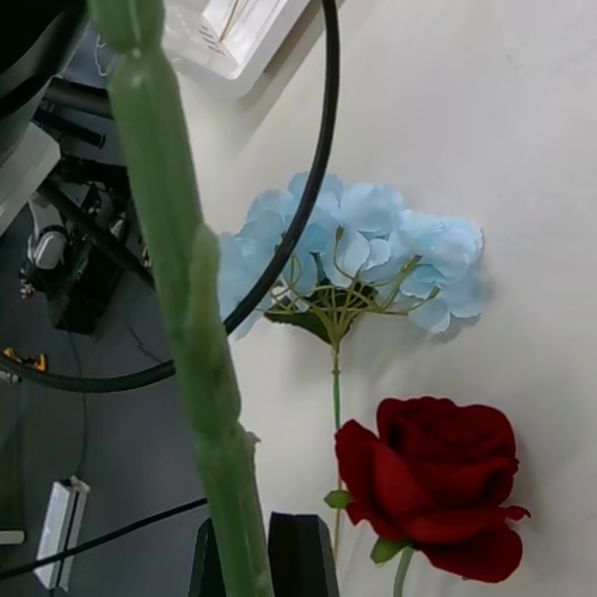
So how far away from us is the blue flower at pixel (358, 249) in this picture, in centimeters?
Close to 31.6 centimeters.
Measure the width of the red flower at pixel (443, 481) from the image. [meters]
Somewhere near 0.076 meters.
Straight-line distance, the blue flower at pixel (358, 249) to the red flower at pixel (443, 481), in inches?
Just about 5.1 inches.
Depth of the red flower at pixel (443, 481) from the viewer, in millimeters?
It's roughly 240 millimeters from the lens.
